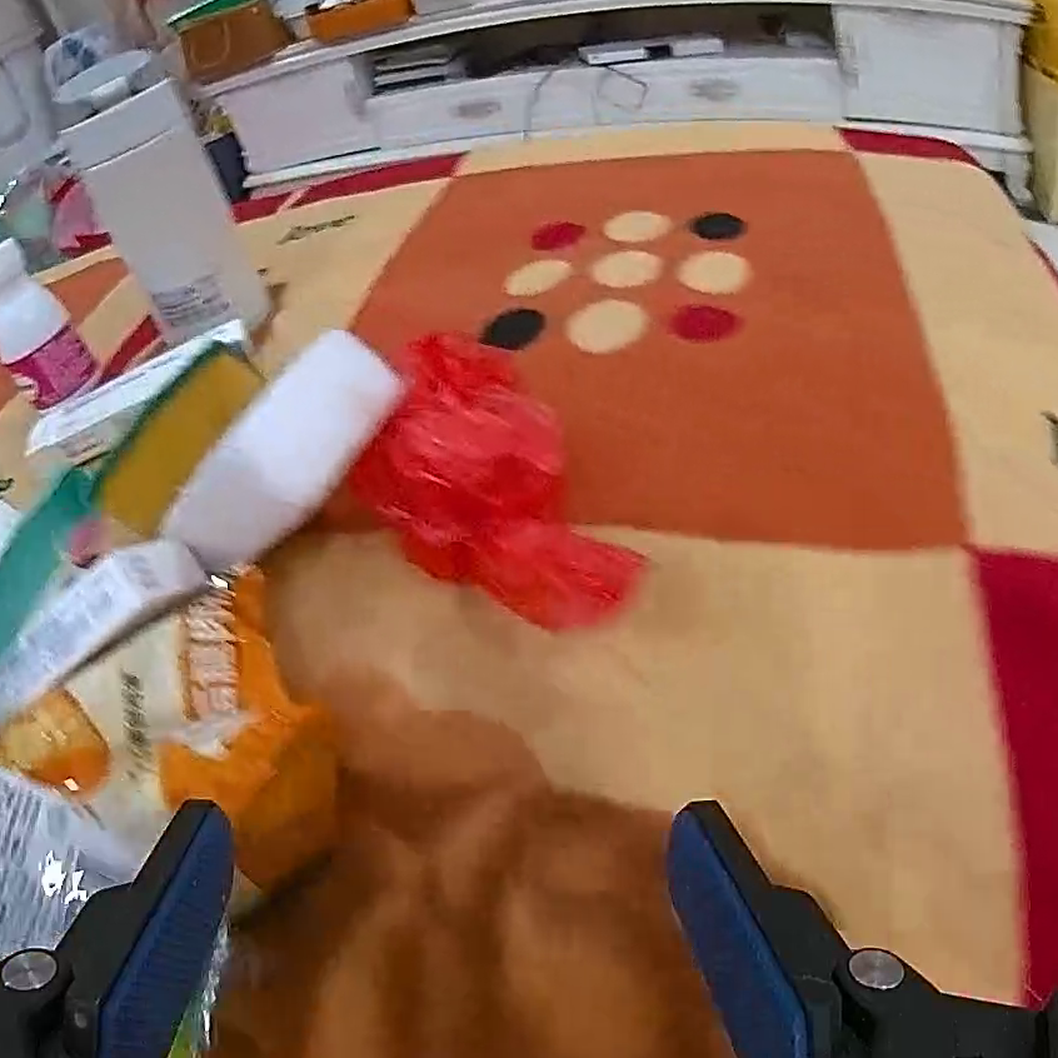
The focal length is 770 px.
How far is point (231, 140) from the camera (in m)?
1.744
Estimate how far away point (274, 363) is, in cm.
35.6
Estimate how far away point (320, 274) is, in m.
0.407
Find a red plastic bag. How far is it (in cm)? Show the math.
Location: (463, 472)
Endpoints: (411, 559), (562, 437)
Size in pixels = sqrt((562 - 411)**2 + (559 - 437)**2) = 194 px
Real size ~ 5.4 cm
Distance = focal length * real size / size in pixels = 770 * 5.4 / 194 = 21.4 cm
